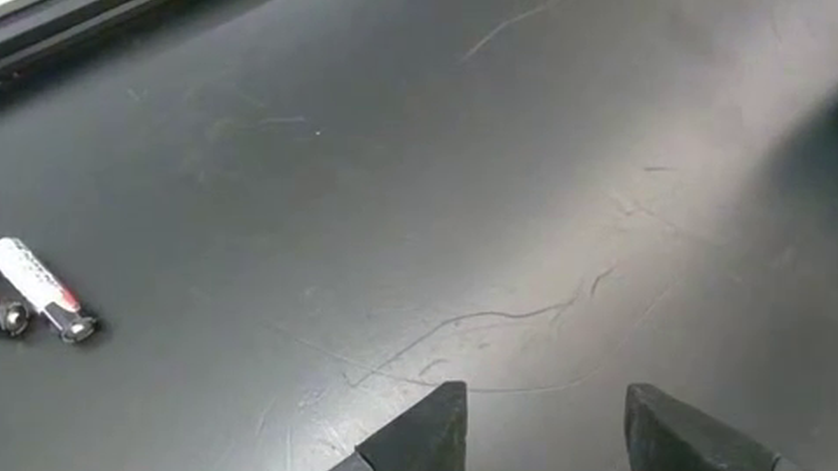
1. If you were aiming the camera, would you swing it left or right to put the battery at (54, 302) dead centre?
Left.
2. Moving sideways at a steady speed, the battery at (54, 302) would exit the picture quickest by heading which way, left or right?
Left.
